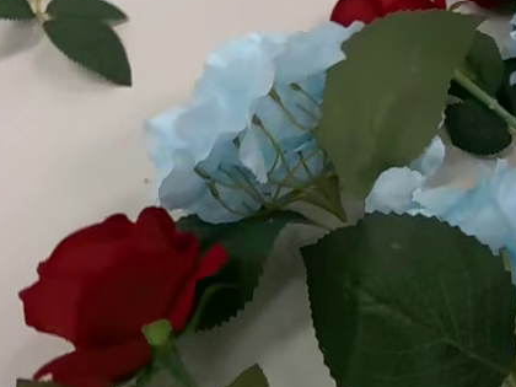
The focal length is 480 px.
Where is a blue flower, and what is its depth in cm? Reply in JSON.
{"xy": [252, 122], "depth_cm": 22.7}
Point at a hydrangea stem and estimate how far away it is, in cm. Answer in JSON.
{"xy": [492, 103], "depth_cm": 29.9}
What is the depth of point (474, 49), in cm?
31.1
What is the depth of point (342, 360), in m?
0.215
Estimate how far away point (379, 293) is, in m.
0.210
